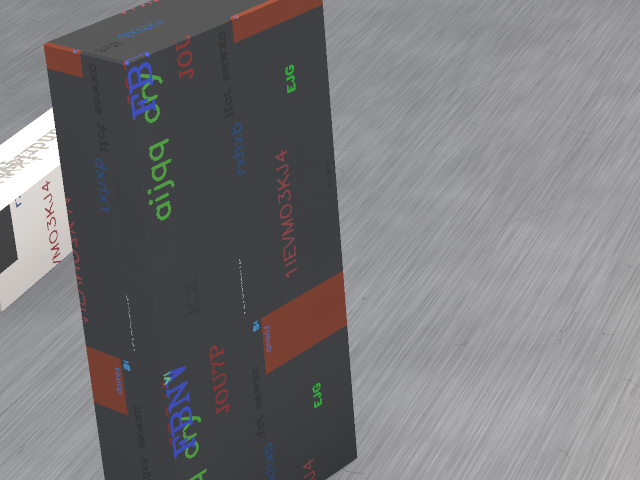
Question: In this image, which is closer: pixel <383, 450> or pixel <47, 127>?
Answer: pixel <383, 450>

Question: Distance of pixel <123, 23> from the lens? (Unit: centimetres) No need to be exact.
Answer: 58 cm

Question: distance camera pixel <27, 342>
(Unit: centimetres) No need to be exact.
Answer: 78 cm

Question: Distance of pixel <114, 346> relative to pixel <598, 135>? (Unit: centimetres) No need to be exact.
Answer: 39 cm

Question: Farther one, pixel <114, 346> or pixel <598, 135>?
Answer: pixel <598, 135>

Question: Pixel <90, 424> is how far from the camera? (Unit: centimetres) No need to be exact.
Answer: 72 cm

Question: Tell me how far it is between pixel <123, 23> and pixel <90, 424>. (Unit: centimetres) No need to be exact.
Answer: 19 cm

